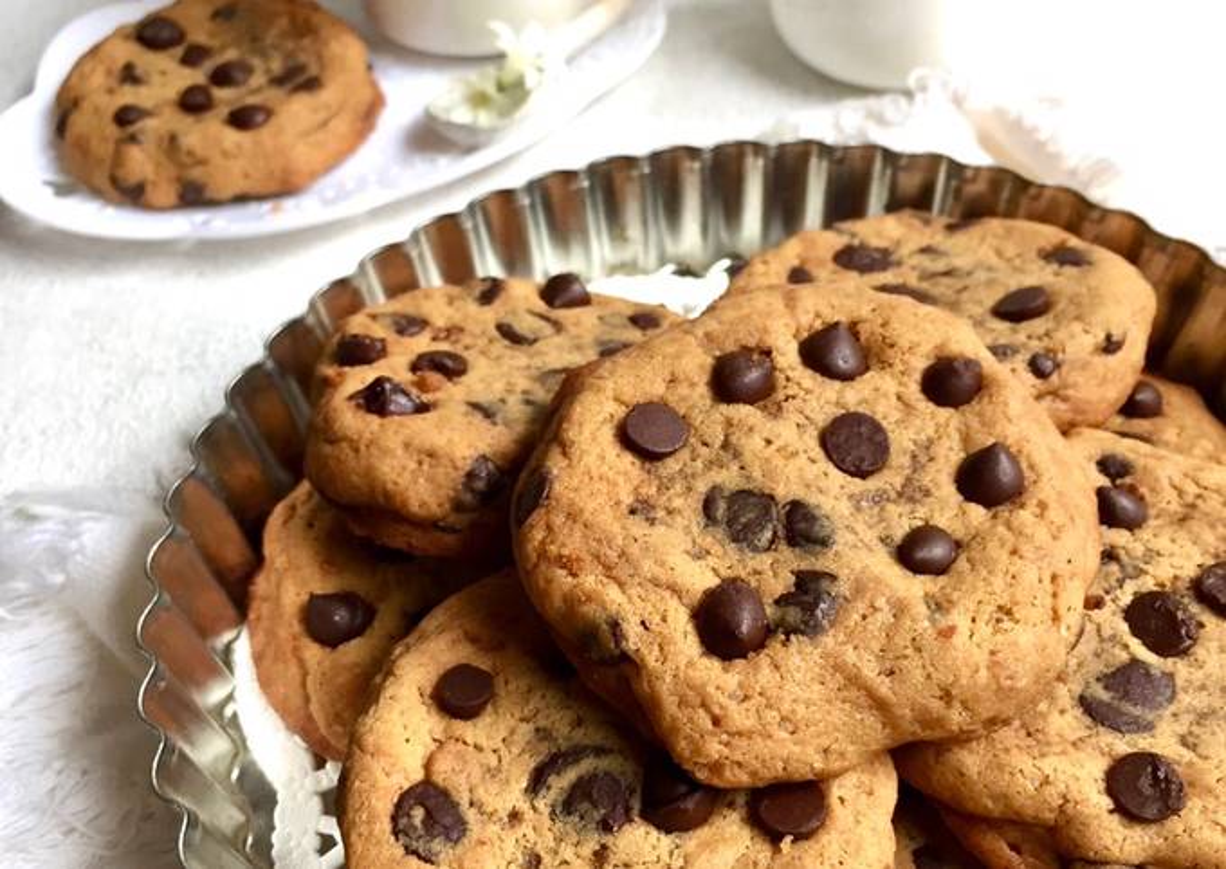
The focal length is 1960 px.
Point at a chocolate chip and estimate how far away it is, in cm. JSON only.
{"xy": [1127, 696], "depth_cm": 25.5}
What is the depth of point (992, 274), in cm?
30.8
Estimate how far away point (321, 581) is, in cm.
29.5
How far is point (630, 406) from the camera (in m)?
0.267
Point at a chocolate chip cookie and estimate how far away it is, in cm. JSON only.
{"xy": [805, 532], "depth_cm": 25.2}
